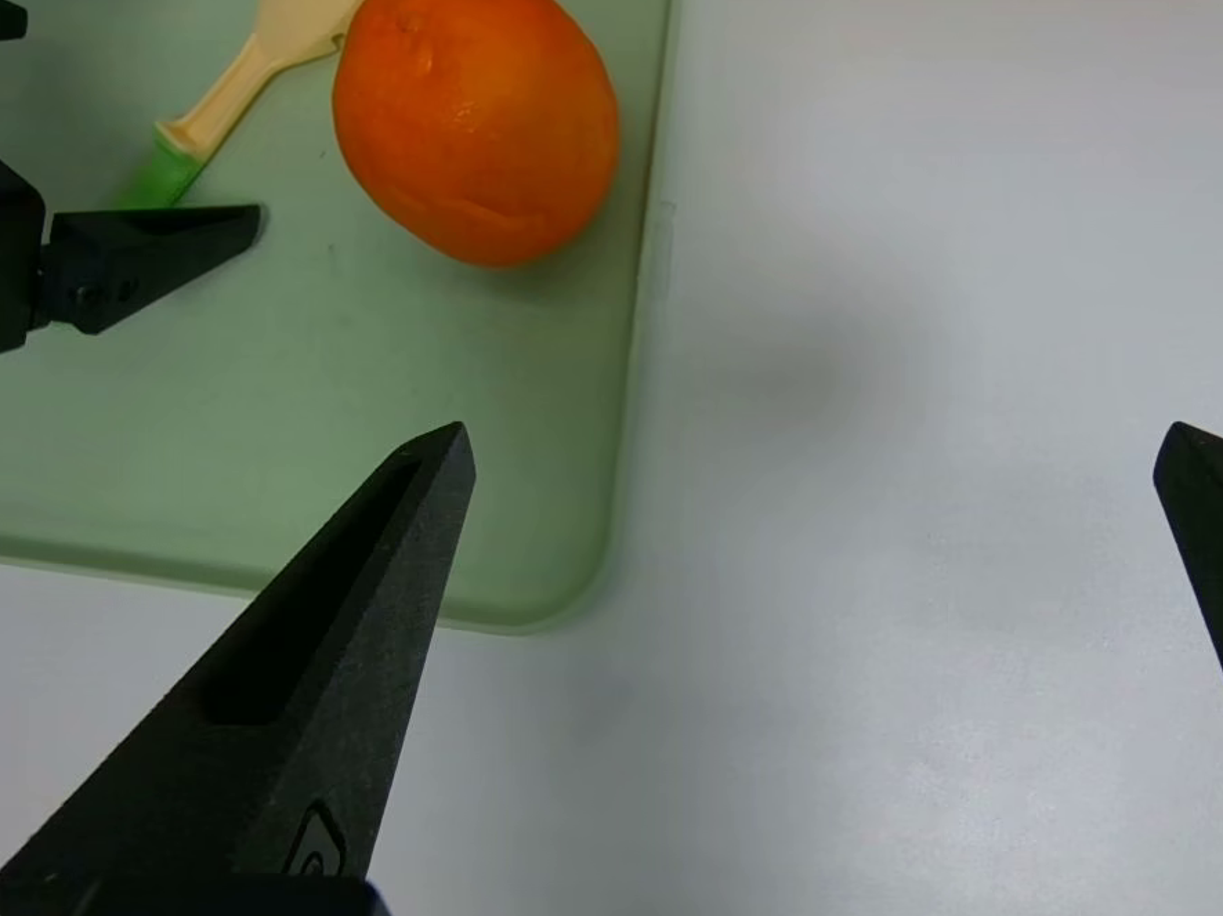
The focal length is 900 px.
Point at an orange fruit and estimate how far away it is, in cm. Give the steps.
Pixel: (471, 83)
Edge pixels: (336, 127), (618, 127)
Span in pixels = 618 − 336 = 282 px
Actual span ≈ 7.2 cm
Depth = focal length × actual span ÷ span in pixels = 900 × 7.2 ÷ 282 = 23.0 cm
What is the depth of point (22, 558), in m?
0.30
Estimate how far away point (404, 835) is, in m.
0.29
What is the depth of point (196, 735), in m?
0.07
